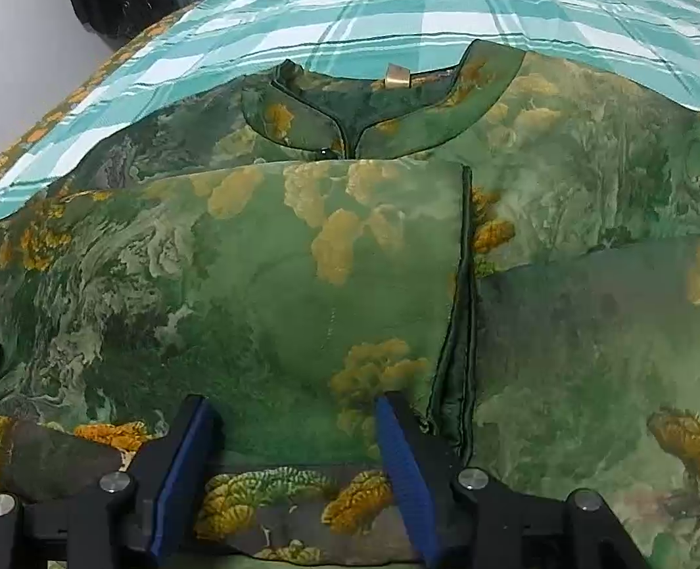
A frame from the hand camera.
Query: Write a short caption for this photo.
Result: A green patterned garment lies on a checked cloth in front of a gripper with blue pads.
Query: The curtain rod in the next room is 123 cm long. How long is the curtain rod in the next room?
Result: The curtain rod in the next room is 123 cm long.
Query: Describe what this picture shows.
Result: A green garment with yellow and orange tree-like patterns is laid out on a teal and white checked cloth, with a black and blue gripper at the bottom edge.
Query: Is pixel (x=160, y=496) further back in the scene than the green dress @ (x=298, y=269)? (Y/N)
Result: N
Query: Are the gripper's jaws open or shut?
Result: The gripper's jaws are open, with a gap between them.
